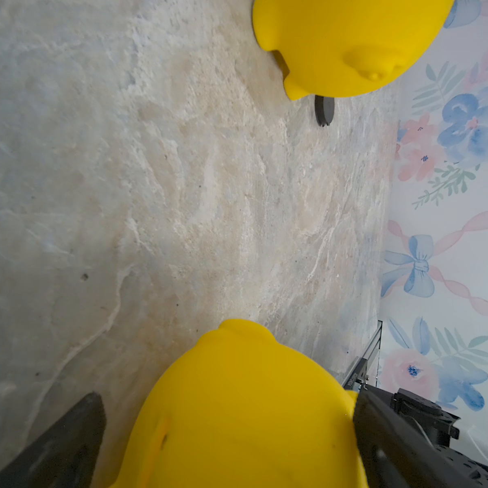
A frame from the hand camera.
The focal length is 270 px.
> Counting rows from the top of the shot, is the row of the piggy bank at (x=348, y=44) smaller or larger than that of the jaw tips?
The row number is smaller for the piggy bank at (x=348, y=44).
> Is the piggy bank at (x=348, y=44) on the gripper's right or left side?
Right.
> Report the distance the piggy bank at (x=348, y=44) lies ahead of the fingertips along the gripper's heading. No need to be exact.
Close to 11 centimetres.
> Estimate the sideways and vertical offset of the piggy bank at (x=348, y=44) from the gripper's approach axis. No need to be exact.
The gripper should go 6 centimetres right and 11 centimetres up.
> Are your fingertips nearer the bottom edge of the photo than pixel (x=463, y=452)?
No.
